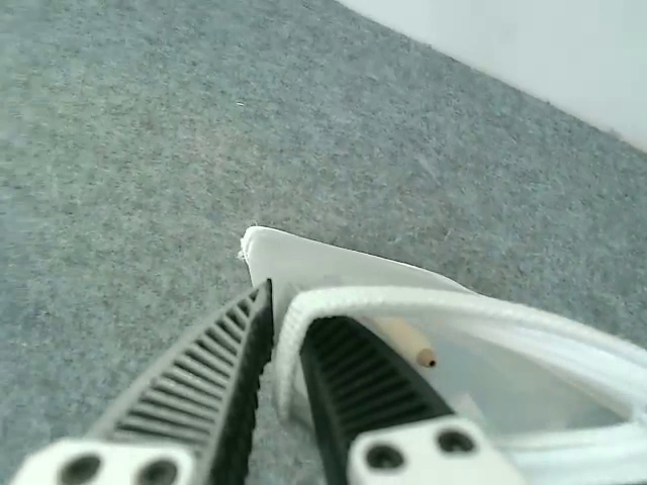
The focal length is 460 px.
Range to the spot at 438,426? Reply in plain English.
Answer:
It's roughly 7.8 cm from the lens.
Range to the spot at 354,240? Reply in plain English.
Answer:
It's roughly 35.1 cm from the lens.
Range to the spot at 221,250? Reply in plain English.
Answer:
It's roughly 32.6 cm from the lens.
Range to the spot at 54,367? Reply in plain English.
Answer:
It's roughly 26.8 cm from the lens.
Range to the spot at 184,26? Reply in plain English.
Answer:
It's roughly 41.6 cm from the lens.
